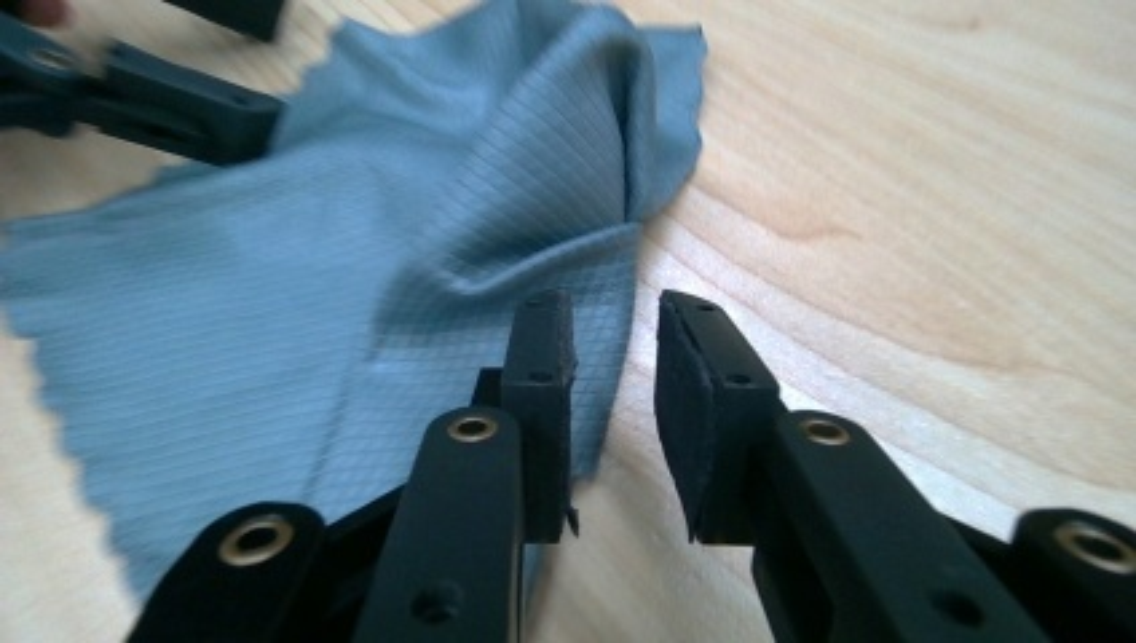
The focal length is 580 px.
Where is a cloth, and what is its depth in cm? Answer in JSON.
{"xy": [403, 229], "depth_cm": 15.6}
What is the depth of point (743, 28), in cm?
18.7
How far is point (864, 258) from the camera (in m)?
0.146
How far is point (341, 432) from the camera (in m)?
0.126
